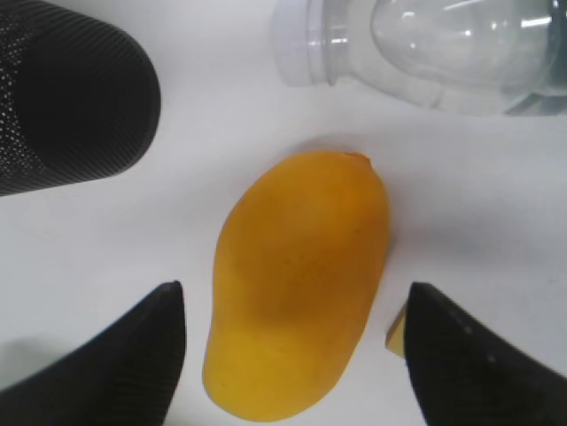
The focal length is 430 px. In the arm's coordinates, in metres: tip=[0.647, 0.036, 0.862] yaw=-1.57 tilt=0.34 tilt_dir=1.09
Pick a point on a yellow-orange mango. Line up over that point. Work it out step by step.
Yellow-orange mango: pixel (304, 241)
Spot straight below the gripper: (317, 273)
Gap right in the image: about -0.005 m
Gap up in the image: about 0.010 m
Image right, in the arm's axes = (cos(yaw), sin(yaw)) = (cos(-1.57), sin(-1.57)) = (0.001, -1.000)
Image up, in the arm's axes = (-sin(yaw), cos(yaw)) = (1.000, 0.001)
Move = gap right * image right + gap up * image up = -0.005 * (0.001, -1.000) + 0.010 * (1.000, 0.001) = (0.010, 0.005) m
Target = tip + move = (0.647, 0.036) + (0.010, 0.005) = (0.657, 0.041) m
Distance to move = sqrt(0.010^2 + 0.005^2) = 0.011 m
Lined up to begin with (within 0.02 m)? 0.011 < 0.02, so yes
